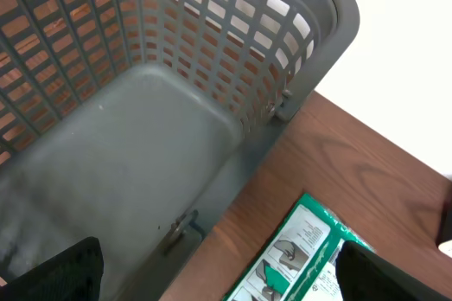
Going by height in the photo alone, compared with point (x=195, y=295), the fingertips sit higher.
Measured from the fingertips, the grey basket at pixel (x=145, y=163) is 36.4 cm away.
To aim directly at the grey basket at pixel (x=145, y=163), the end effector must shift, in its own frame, down.
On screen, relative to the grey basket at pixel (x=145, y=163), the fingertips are lower.
